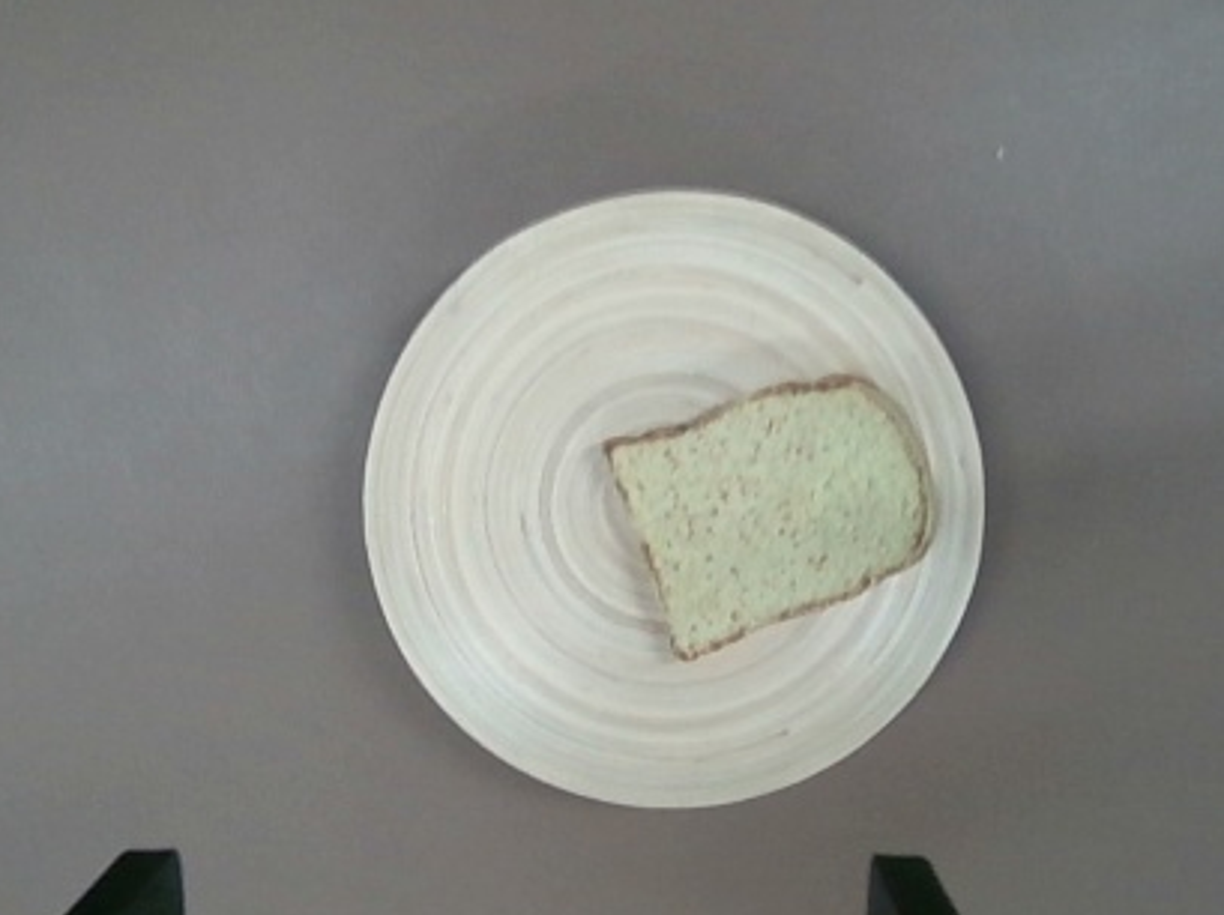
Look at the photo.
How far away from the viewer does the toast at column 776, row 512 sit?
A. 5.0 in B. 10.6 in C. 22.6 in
C
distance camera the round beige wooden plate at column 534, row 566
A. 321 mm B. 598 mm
B
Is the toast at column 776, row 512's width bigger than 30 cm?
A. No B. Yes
A
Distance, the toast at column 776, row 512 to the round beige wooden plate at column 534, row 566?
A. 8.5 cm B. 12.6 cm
B
